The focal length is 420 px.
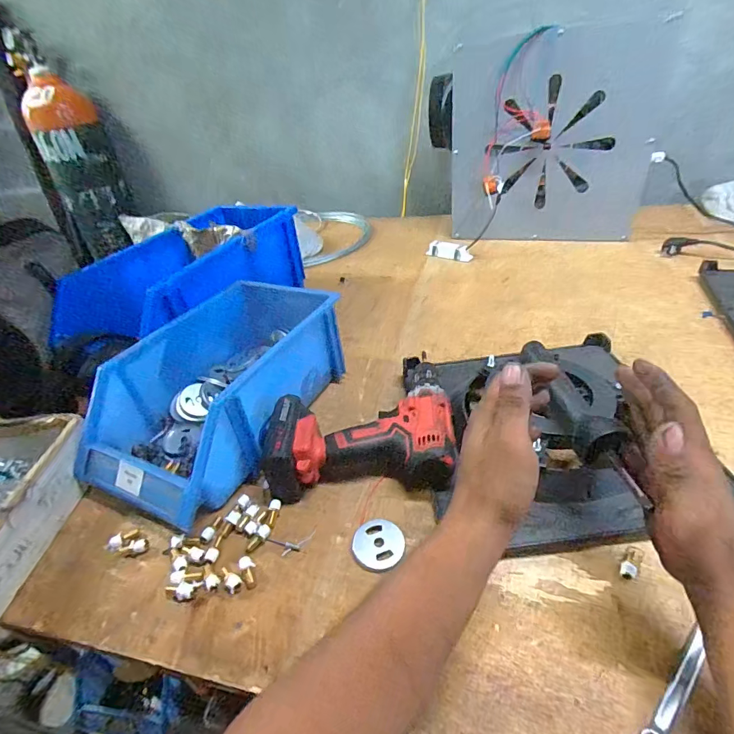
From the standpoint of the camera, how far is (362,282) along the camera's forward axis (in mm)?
919

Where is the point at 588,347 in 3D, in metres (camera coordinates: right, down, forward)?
(0.323, -0.029, 0.610)

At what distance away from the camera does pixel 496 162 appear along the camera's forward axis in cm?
92.7

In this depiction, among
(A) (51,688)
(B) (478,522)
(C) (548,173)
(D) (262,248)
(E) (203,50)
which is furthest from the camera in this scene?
(E) (203,50)

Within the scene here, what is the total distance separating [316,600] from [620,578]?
0.879 ft

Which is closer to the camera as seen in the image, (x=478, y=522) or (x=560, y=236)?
(x=478, y=522)

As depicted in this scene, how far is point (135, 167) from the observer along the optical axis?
4.881ft

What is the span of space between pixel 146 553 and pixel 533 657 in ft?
1.23

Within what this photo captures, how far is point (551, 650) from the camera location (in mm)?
327

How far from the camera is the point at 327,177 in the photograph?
1.35 m

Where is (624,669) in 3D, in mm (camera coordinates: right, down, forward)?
(193, 227, 312)

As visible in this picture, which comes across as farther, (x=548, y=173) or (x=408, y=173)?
(x=408, y=173)

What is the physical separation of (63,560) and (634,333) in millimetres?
805

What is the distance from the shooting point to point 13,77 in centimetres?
126.6

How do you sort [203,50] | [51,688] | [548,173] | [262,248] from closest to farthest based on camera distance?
[262,248], [548,173], [51,688], [203,50]

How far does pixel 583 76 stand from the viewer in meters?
0.81

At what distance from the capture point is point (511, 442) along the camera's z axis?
10.63 inches

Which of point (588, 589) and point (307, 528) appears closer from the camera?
point (588, 589)

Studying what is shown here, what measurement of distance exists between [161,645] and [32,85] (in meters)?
1.56

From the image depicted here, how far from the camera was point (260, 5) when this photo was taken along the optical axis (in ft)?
3.67

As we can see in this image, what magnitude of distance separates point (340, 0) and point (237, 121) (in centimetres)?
44.8

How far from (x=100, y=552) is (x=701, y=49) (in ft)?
4.76

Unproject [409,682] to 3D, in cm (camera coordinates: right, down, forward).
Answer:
(2.7, 19.8, 26.2)
